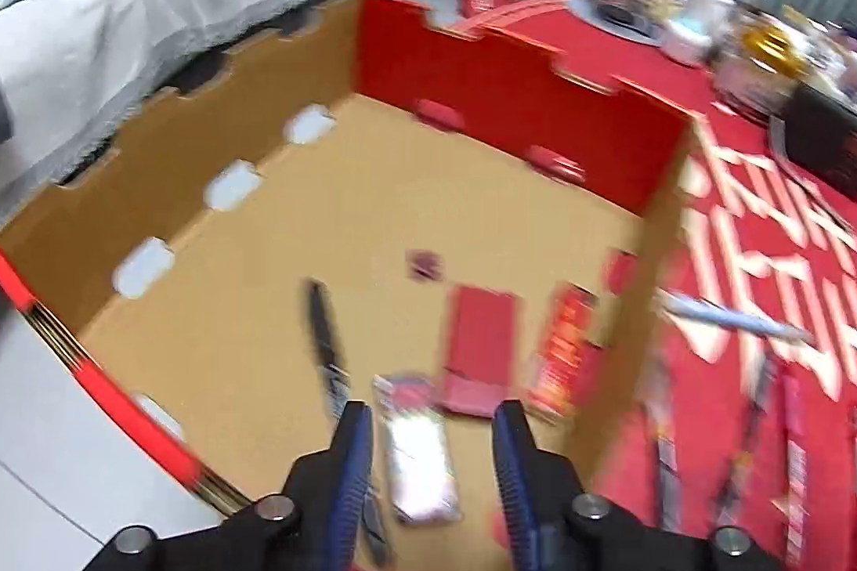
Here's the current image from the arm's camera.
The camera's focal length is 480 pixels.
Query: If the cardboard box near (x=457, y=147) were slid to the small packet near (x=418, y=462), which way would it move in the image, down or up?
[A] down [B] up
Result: A
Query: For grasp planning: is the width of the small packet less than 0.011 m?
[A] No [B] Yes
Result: A
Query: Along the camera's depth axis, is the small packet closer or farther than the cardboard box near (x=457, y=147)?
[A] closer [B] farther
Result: A
